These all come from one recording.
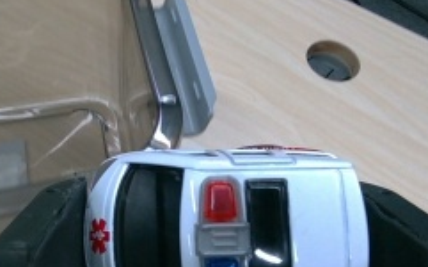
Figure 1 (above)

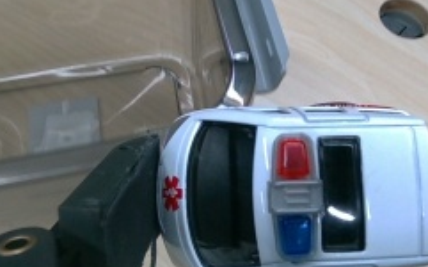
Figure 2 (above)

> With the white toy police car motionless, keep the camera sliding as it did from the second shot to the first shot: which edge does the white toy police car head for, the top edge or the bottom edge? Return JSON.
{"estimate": "the bottom edge"}
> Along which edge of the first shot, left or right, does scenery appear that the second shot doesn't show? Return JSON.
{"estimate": "right"}
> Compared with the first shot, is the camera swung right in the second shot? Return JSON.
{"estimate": "no"}
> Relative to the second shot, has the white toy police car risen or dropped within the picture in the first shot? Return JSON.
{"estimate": "dropped"}
